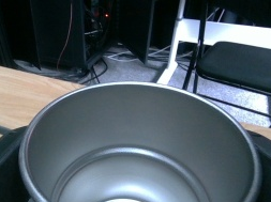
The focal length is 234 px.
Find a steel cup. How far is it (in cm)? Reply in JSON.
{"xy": [141, 176], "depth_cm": 13.0}
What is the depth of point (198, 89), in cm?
160.5
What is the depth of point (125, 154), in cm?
12.7
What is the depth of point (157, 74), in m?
1.80
